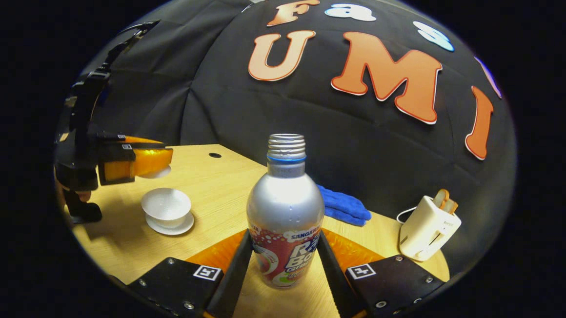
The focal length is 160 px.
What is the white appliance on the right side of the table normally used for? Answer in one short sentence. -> It is normally used for toasting bread.
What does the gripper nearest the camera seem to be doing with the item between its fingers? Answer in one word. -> Grasping
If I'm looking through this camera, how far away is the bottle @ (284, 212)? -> 9.0 cm.
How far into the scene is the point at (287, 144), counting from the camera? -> 9.6 cm.
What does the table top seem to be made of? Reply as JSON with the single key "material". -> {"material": "wood"}
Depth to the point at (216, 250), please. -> 9.4 cm.
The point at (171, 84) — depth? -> 62.5 cm.
